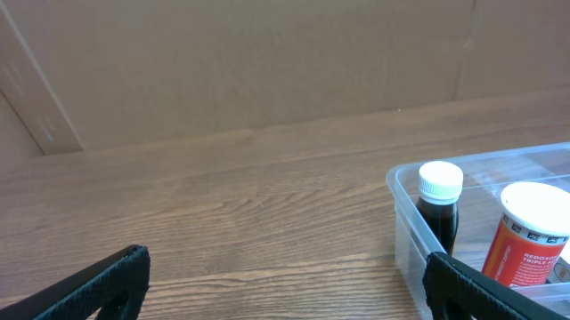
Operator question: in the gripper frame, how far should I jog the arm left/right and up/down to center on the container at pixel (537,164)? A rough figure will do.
right 22 cm / down 4 cm
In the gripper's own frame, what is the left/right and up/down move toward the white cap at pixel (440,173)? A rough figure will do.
right 11 cm / down 3 cm
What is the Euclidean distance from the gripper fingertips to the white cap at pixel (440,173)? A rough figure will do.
around 16 cm
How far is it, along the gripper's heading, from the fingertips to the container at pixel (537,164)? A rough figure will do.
around 16 cm
